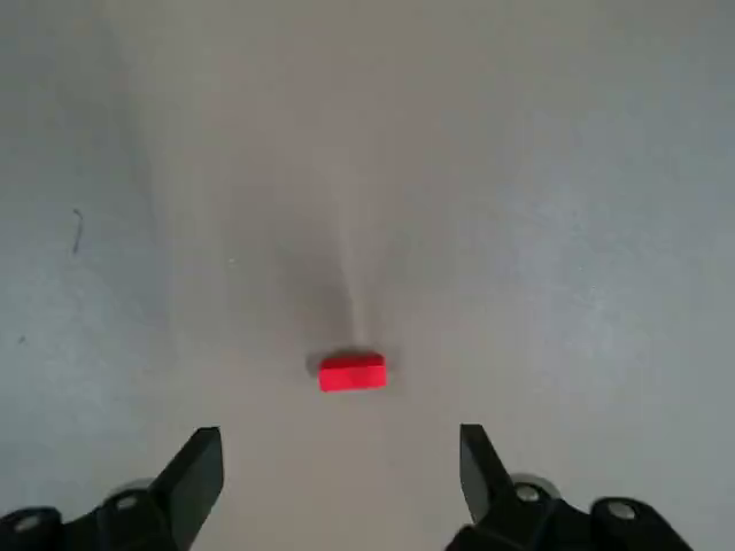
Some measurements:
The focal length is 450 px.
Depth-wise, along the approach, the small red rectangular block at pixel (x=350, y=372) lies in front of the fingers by 5.5 cm.
